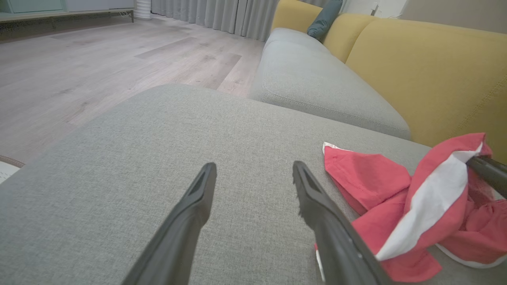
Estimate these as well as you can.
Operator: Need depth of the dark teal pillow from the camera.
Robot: 205.1cm
